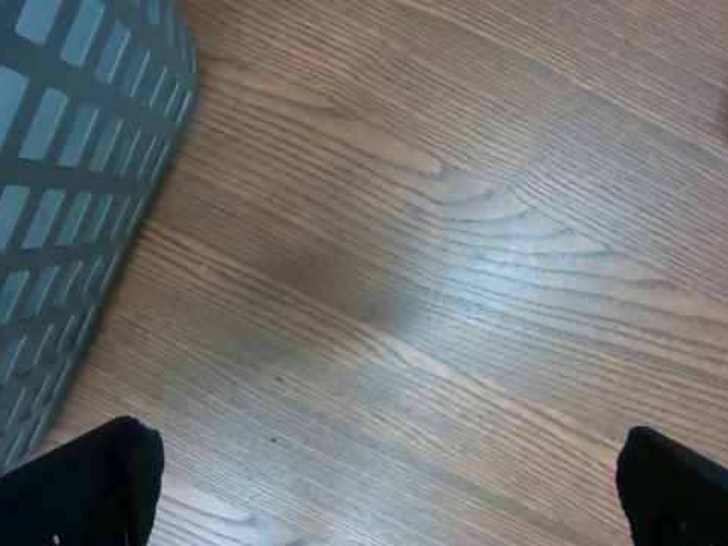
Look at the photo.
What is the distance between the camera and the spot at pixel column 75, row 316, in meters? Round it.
about 0.29m
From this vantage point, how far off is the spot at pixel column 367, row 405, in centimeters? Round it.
about 35cm
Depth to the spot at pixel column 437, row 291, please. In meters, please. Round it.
about 0.34m
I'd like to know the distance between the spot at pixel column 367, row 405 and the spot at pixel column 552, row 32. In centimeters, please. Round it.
about 29cm
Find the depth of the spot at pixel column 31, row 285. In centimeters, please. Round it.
about 22cm
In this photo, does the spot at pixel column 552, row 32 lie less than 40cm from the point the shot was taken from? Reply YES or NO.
YES
